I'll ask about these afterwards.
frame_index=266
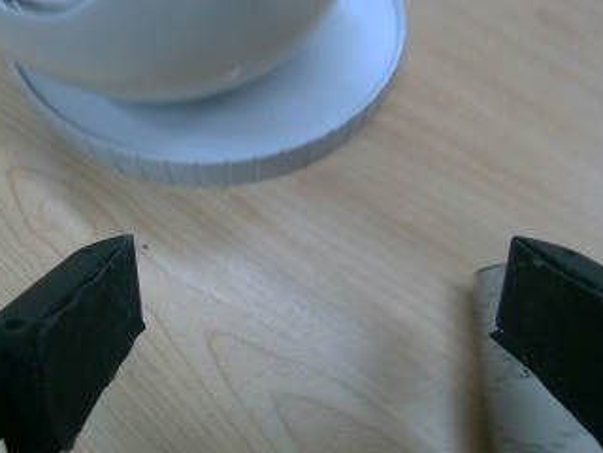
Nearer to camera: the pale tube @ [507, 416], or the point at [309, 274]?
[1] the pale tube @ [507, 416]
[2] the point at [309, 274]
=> [1]
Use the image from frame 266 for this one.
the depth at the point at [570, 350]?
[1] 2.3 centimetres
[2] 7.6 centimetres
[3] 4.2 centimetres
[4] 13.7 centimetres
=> [2]
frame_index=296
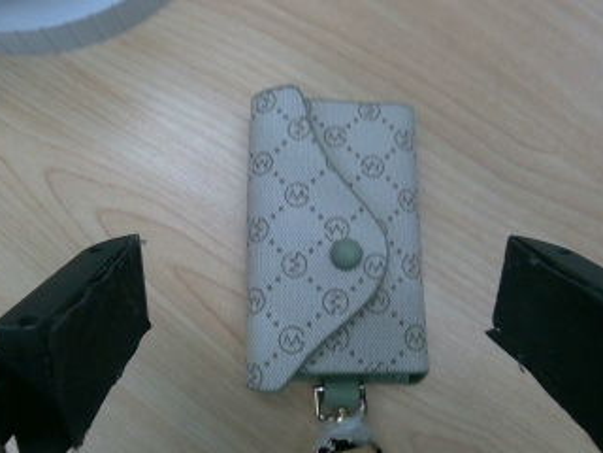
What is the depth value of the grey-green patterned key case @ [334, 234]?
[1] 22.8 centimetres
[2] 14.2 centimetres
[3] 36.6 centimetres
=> [2]
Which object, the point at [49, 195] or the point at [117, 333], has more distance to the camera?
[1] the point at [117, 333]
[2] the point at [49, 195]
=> [2]
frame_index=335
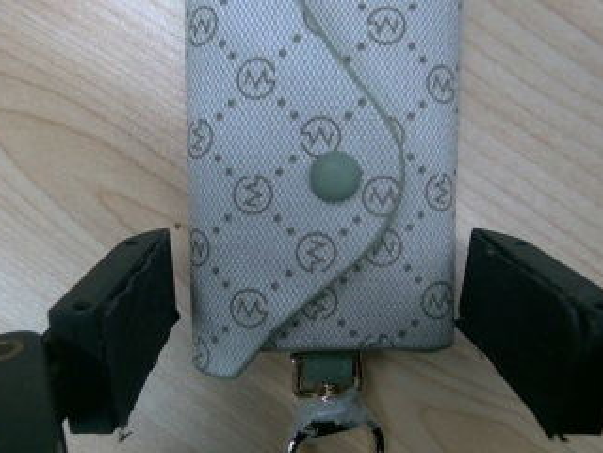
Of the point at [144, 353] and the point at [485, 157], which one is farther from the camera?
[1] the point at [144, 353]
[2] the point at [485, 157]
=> [2]
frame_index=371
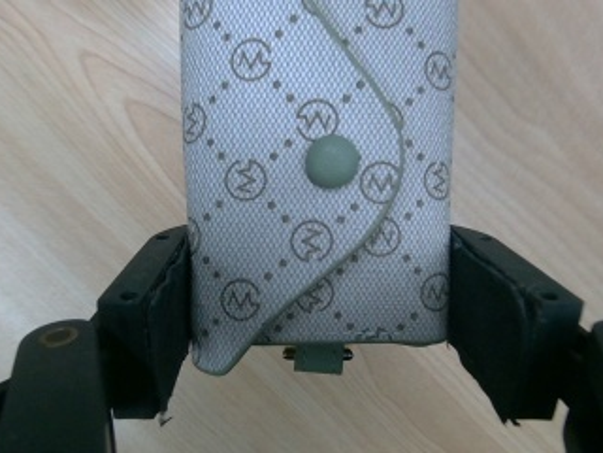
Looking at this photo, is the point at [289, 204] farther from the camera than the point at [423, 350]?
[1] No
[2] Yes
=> [1]
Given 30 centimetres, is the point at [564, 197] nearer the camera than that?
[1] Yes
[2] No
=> [1]
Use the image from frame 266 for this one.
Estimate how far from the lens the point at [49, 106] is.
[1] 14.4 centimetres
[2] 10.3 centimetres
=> [1]
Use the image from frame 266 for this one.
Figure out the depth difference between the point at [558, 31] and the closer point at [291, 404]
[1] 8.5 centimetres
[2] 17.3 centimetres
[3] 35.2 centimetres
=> [1]
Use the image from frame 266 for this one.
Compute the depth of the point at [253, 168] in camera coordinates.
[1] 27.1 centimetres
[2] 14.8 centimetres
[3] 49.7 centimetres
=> [2]
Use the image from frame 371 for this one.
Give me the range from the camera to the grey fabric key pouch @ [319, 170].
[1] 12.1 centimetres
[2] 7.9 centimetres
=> [2]
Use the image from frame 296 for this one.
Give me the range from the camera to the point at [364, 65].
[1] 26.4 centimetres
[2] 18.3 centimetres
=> [2]
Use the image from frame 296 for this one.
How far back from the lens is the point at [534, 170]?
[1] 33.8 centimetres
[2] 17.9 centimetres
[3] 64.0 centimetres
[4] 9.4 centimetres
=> [2]
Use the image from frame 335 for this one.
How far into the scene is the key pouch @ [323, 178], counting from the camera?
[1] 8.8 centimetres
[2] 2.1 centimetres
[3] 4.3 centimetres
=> [1]
